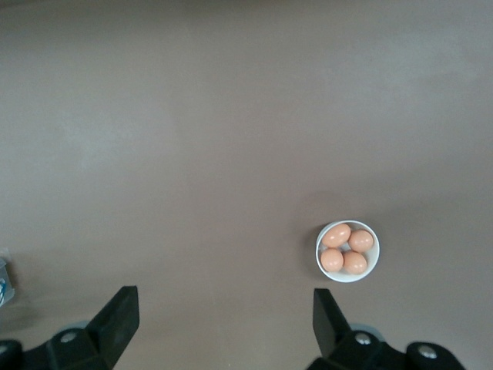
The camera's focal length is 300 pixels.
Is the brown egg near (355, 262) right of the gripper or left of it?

Right

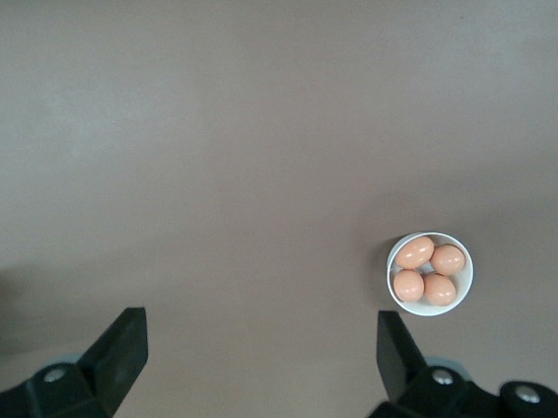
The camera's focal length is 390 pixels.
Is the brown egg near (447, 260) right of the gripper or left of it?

Right

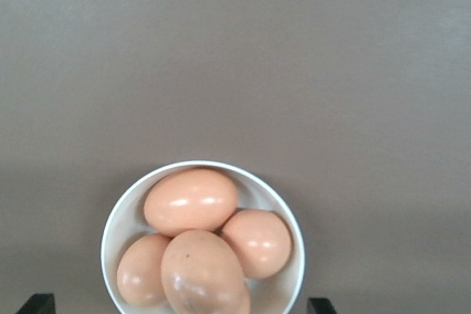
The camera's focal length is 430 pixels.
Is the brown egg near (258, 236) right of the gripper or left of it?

Right

